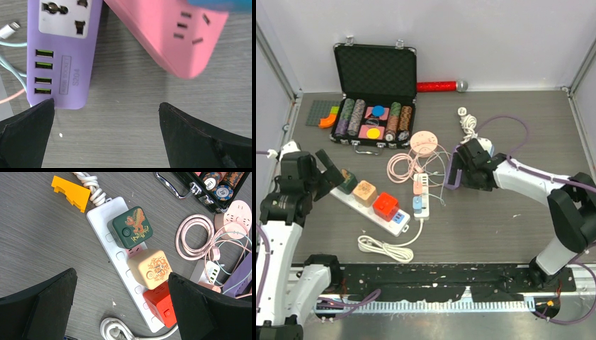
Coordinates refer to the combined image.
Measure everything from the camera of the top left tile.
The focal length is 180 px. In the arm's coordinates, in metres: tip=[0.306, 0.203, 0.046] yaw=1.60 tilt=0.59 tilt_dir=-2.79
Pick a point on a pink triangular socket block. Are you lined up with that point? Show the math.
Pink triangular socket block: at (158, 28)
Where the gripper would land: (114, 90)
Gap right in the picture: about 0.036 m
Gap up in the picture: about 0.061 m
Picture right, in the arm's axes = (cos(yaw), sin(yaw)) = (cos(1.60), sin(1.60)) = (-0.029, 1.000)
Picture up, in the arm's axes = (-sin(yaw), cos(yaw)) = (-1.000, -0.029)
Move = gap right * picture right + gap up * picture up = 0.036 * (-0.029, 1.000) + 0.061 * (-1.000, -0.029) = (-0.062, 0.034) m
Target = tip + move = (0.306, 0.203) + (-0.062, 0.034) = (0.244, 0.237) m
Distance to move = sqrt((-0.062)^2 + 0.034^2) = 0.071 m
Lined up (within 0.02 m)? 0.071 >= 0.02, so no
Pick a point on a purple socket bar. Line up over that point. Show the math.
Purple socket bar: at (65, 45)
Where the gripper would land: (114, 90)
Gap right in the picture: about -0.028 m
Gap up in the picture: about 0.049 m
Picture right, in the arm's axes = (cos(yaw), sin(yaw)) = (cos(1.60), sin(1.60)) = (-0.029, 1.000)
Picture up, in the arm's axes = (-sin(yaw), cos(yaw)) = (-1.000, -0.029)
Move = gap right * picture right + gap up * picture up = -0.028 * (-0.029, 1.000) + 0.049 * (-1.000, -0.029) = (-0.048, -0.029) m
Target = tip + move = (0.306, 0.203) + (-0.048, -0.029) = (0.258, 0.174) m
Distance to move = sqrt((-0.048)^2 + (-0.029)^2) = 0.056 m
Lined up to begin with (within 0.02 m)? 0.056 >= 0.02, so no
